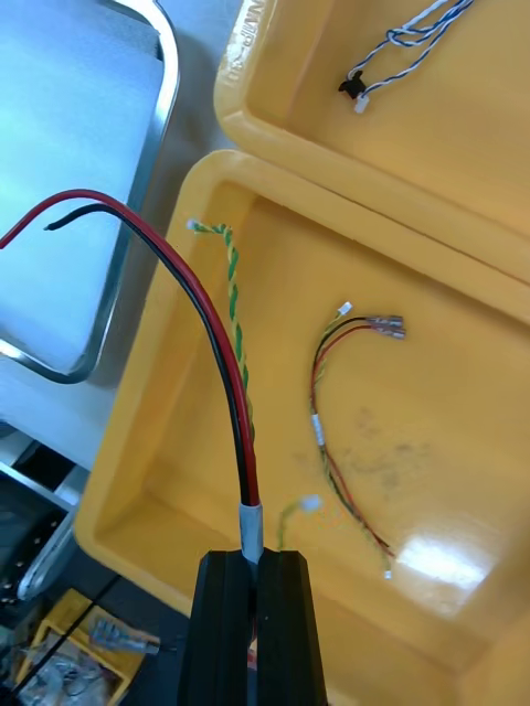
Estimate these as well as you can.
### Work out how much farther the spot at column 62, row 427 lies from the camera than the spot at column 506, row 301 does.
19.5 centimeters

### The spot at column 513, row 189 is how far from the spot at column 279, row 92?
13.6 centimeters

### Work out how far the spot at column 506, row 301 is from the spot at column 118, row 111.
25.3 centimeters

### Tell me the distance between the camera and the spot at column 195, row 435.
34.5 centimeters

